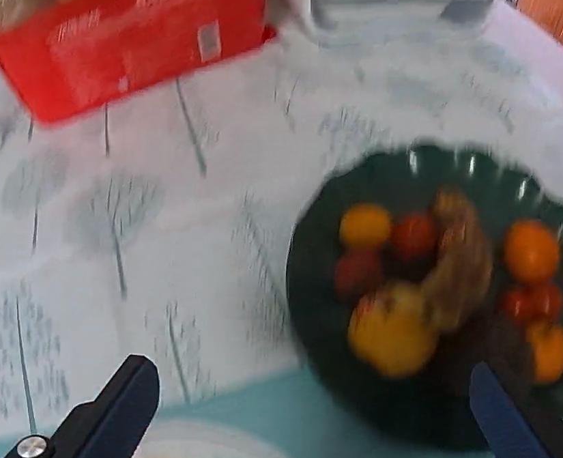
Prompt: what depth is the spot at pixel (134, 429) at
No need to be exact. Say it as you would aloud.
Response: Nine centimetres

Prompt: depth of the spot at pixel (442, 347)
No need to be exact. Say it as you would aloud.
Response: Twenty-two centimetres

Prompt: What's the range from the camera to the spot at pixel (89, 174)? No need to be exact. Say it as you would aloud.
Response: Thirty-seven centimetres

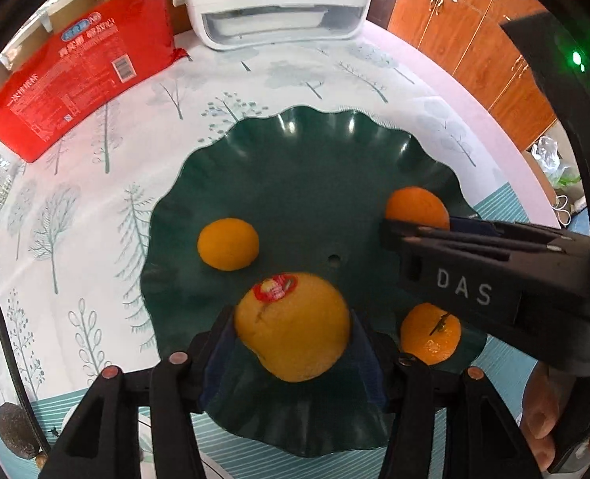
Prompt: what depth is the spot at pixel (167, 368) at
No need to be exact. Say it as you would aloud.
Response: Seven centimetres

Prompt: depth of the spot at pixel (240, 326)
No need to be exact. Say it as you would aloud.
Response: Ten centimetres

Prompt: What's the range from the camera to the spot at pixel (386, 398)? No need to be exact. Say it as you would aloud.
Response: Six centimetres

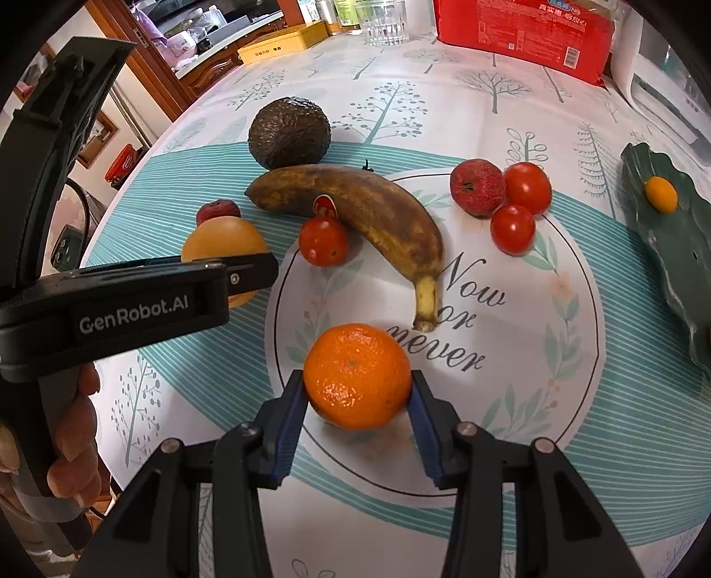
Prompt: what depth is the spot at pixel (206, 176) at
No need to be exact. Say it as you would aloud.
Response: Twenty-three centimetres

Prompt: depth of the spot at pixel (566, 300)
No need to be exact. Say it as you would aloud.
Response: Twelve centimetres

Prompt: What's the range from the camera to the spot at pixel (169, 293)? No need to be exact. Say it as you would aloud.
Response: Six centimetres

